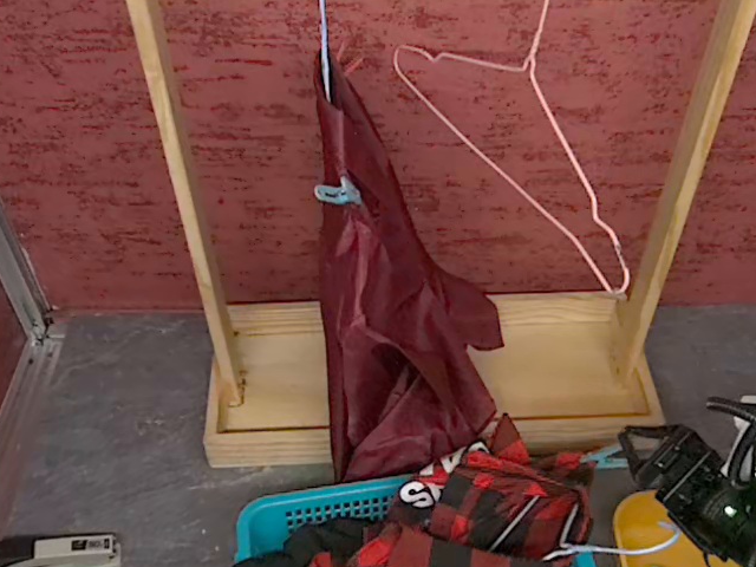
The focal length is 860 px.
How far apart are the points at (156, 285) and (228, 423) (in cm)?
26.0
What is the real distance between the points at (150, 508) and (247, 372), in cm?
23.0
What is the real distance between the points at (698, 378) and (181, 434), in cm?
69.7
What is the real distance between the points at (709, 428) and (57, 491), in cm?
82.9
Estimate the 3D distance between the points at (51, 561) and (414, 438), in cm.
42.9
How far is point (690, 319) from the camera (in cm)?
123.1
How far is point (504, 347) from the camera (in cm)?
118.1
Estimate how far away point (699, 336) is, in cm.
122.1
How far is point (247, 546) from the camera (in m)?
0.886
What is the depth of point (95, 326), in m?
1.229
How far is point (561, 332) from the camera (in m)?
1.212
